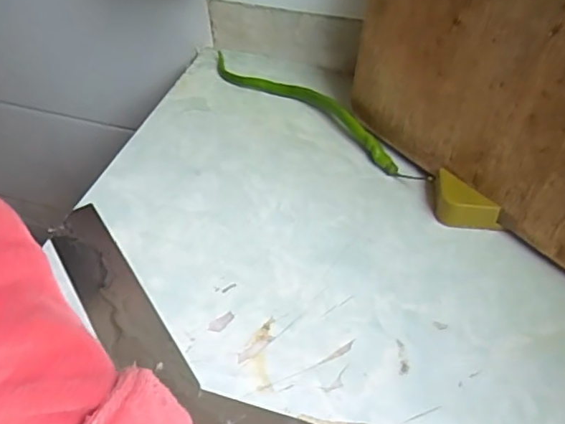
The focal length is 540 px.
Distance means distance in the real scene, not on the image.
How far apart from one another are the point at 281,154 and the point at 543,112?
0.25 m

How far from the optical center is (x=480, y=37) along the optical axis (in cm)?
41.3

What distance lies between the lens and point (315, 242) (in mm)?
471

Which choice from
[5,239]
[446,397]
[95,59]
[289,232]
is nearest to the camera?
[5,239]

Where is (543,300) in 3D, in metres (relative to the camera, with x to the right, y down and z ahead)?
(0.204, 0.069, 0.425)

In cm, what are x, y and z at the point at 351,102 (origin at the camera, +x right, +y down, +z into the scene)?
(7.3, -11.4, 57.0)

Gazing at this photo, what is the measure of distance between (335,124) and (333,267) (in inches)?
7.12

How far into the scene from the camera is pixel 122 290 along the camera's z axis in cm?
44.6

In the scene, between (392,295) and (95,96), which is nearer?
(392,295)

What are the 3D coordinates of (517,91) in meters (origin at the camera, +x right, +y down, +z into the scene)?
(0.175, -0.090, 0.404)

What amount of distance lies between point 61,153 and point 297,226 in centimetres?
56.9

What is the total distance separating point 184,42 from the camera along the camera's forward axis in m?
0.71

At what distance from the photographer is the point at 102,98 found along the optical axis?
82.5cm

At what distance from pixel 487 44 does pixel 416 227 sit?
0.530ft

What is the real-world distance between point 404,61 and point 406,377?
27.3 cm

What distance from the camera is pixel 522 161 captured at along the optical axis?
427 millimetres

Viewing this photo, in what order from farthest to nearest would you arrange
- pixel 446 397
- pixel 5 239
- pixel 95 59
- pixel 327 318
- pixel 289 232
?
pixel 95 59 > pixel 289 232 > pixel 327 318 > pixel 446 397 > pixel 5 239

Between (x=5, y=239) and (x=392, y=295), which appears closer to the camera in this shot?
(x=5, y=239)

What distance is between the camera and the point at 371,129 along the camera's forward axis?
549 millimetres

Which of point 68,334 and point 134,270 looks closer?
point 68,334

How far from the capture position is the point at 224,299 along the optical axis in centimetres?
43.7

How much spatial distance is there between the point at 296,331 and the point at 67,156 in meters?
0.63

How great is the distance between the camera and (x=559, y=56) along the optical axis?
0.37 metres
